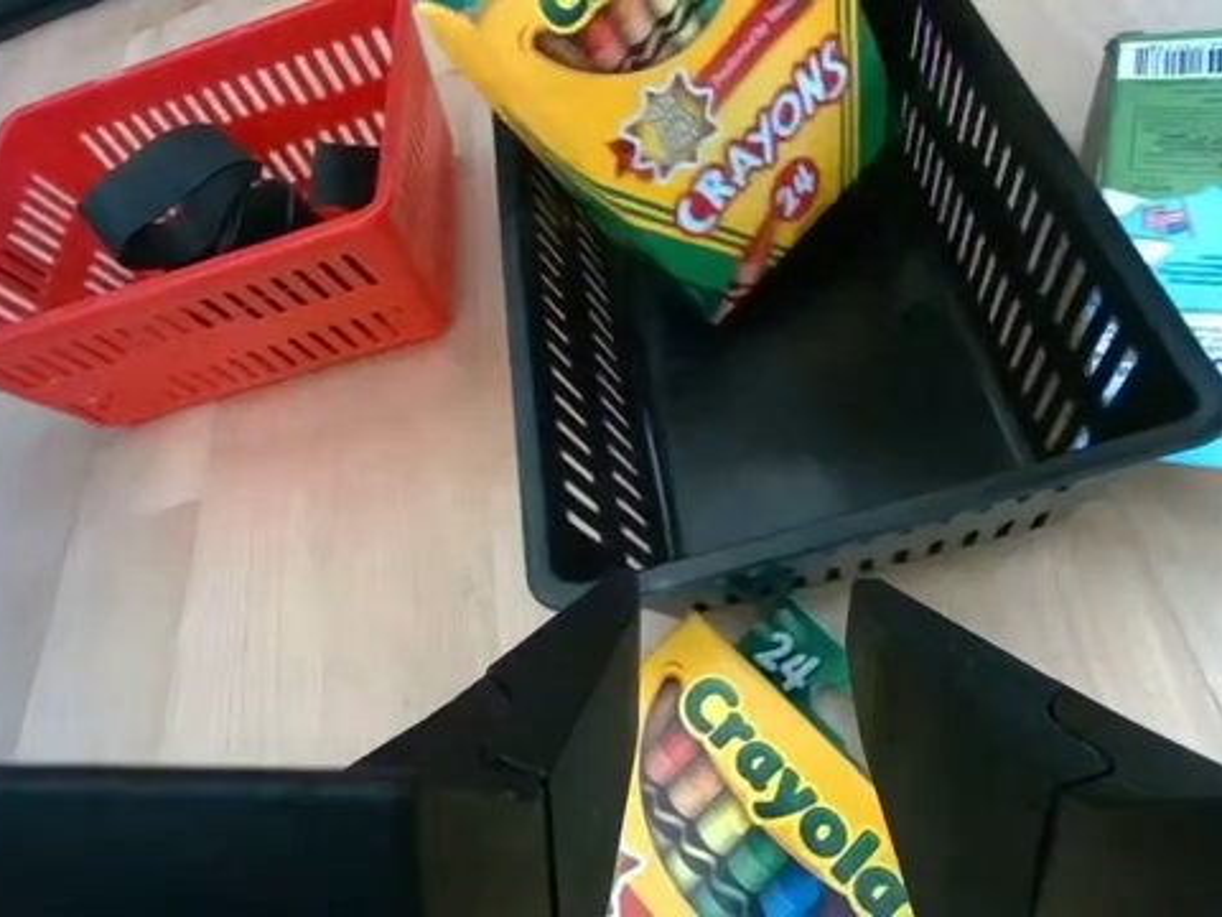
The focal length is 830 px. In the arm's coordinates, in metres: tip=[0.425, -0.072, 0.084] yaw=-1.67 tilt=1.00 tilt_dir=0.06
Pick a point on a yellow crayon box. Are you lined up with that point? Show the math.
Yellow crayon box: at (752, 831)
Where the gripper would land if lowered vertically: (787, 731)
Gap right in the picture ≈ -0.009 m
Gap up in the picture ≈ -0.015 m
Picture right, in the arm's axes = (cos(yaw), sin(yaw)) = (cos(-1.67), sin(-1.67)) = (-0.099, -0.995)
Picture up, in the arm's axes = (-sin(yaw), cos(yaw)) = (0.995, -0.099)
Move = gap right · picture right + gap up · picture up = -0.009 · (-0.099, -0.995) + (-0.015) · (0.995, -0.099) = (-0.014, 0.010) m
Target = tip + move = (0.425, -0.072) + (-0.014, 0.010) = (0.411, -0.062) m
Distance to move = √((-0.014)² + 0.010²) = 0.017 m
Lined up (within 0.02 m)? 0.017 < 0.02, so yes
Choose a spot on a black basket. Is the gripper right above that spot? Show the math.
Black basket: at (955, 365)
Where the gripper would land if lowered vertically: (787, 731)
Gap right in the picture ≈ 0.048 m
Gap up in the picture ≈ 0.090 m
Picture right, in the arm's axes = (cos(yaw), sin(yaw)) = (cos(-1.67), sin(-1.67)) = (-0.099, -0.995)
Picture up, in the arm's axes = (-sin(yaw), cos(yaw)) = (0.995, -0.099)
Move = gap right · picture right + gap up · picture up = 0.048 · (-0.099, -0.995) + 0.090 · (0.995, -0.099) = (0.085, -0.057) m
Target = tip + move = (0.425, -0.072) + (0.085, -0.057) = (0.510, -0.129) m
Distance to move = √(0.085² + (-0.057)²) = 0.102 m
Lined up (within 0.02 m)? 0.102 ≥ 0.02, so no
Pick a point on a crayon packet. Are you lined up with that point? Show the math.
Crayon packet: at (696, 105)
Where the gripper would land if lowered vertically: (787, 731)
Gap right in the picture ≈ -0.002 m
Gap up in the picture ≈ 0.122 m
Picture right, in the arm's axes = (cos(yaw), sin(yaw)) = (cos(-1.67), sin(-1.67)) = (-0.099, -0.995)
Picture up, in the arm's axes = (-sin(yaw), cos(yaw)) = (0.995, -0.099)
Move = gap right · picture right + gap up · picture up = -0.002 · (-0.099, -0.995) + 0.122 · (0.995, -0.099) = (0.122, -0.010) m
Target = tip + move = (0.425, -0.072) + (0.122, -0.010) = (0.547, -0.082) m
Distance to move = √(0.122² + (-0.010)²) = 0.122 m
Lined up (within 0.02 m)? 0.122 ≥ 0.02, so no
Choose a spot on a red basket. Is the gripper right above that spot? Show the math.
Red basket: at (120, 345)
Where the gripper would land if lowered vertically: (787, 731)
Gap right in the picture ≈ -0.168 m
Gap up in the picture ≈ 0.110 m
Picture right, in the arm's axes = (cos(yaw), sin(yaw)) = (cos(-1.67), sin(-1.67)) = (-0.099, -0.995)
Picture up, in the arm's axes = (-sin(yaw), cos(yaw)) = (0.995, -0.099)
Move = gap right · picture right + gap up · picture up = -0.168 · (-0.099, -0.995) + 0.110 · (0.995, -0.099) = (0.126, 0.156) m
Target = tip + move = (0.425, -0.072) + (0.126, 0.156) = (0.551, 0.084) m
Distance to move = √(0.126² + 0.156²) = 0.201 m
Lined up (within 0.02 m)? 0.201 ≥ 0.02, so no
